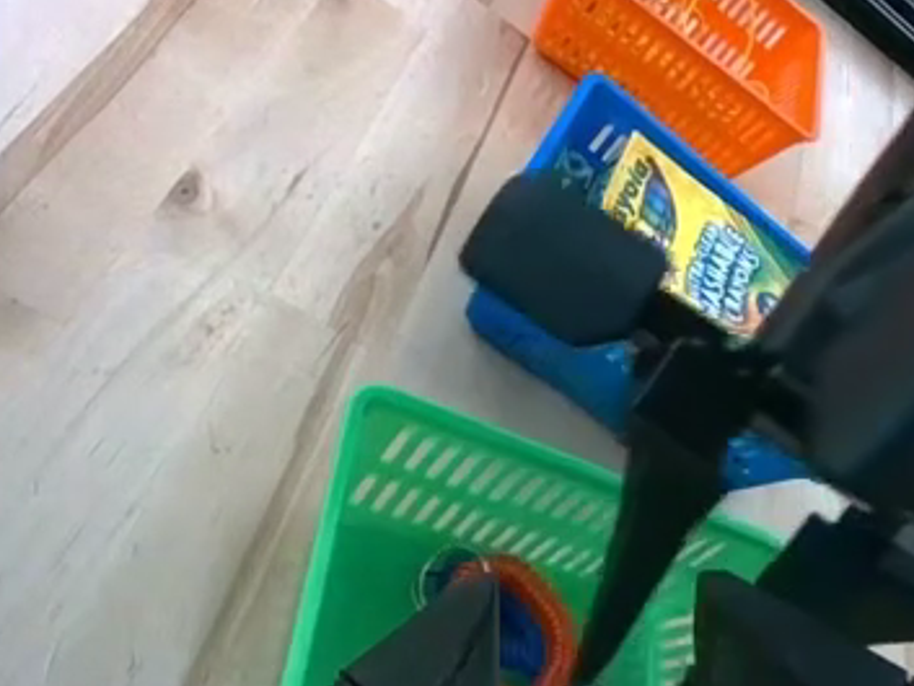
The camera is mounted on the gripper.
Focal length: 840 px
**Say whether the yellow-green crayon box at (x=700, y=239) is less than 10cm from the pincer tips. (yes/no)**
No.

